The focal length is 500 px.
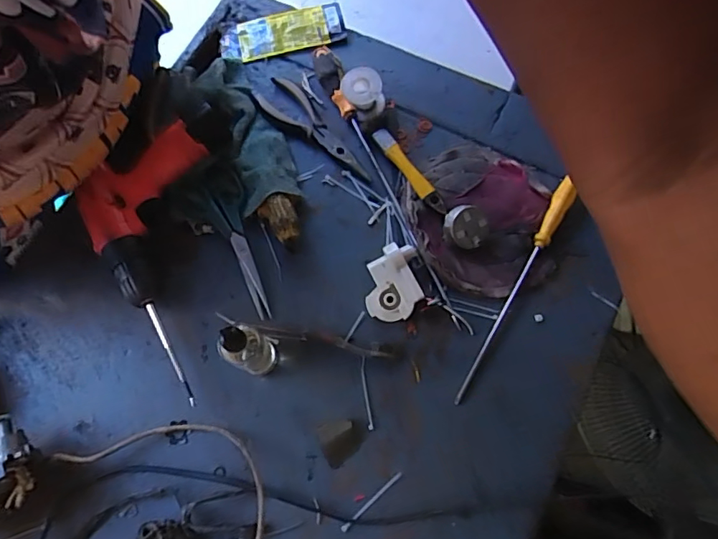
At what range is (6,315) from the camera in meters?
0.582

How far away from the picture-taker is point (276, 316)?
1.850 ft

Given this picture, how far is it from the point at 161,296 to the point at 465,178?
387mm

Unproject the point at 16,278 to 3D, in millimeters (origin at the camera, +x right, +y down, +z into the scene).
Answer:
(-408, 10, 605)

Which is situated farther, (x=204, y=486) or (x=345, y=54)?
(x=345, y=54)

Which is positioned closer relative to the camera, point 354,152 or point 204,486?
point 204,486

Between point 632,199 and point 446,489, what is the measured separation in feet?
1.284

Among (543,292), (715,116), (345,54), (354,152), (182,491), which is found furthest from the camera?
(345,54)

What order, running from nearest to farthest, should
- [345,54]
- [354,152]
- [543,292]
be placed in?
1. [543,292]
2. [354,152]
3. [345,54]

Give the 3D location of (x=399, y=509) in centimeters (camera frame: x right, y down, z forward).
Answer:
(4.1, 24.2, 50.2)

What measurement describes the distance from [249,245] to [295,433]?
218 mm

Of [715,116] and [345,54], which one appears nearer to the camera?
[715,116]

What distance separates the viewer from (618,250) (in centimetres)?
23.8

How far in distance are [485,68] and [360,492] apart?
1248 mm

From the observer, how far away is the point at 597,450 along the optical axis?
914 millimetres

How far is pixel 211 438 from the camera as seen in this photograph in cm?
52.8

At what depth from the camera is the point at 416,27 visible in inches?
62.81

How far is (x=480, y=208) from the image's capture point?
578 millimetres

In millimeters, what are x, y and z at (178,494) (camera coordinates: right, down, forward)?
(-183, 228, 510)

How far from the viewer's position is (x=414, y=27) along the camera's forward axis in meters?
1.599

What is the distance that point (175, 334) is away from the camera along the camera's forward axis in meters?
0.567

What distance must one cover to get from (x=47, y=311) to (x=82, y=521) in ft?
0.763

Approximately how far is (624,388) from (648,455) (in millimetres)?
115
